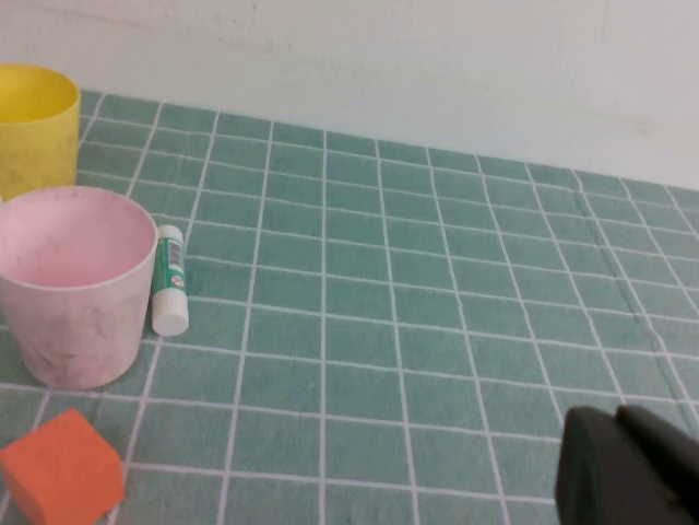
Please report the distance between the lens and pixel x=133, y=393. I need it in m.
0.365 m
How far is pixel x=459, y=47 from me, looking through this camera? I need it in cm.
58.9 cm
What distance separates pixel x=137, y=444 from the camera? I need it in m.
0.342 m
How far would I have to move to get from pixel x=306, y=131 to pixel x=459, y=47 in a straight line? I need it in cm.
15.7 cm
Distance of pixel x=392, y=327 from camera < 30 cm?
nope
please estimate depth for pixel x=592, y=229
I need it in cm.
59.7 cm
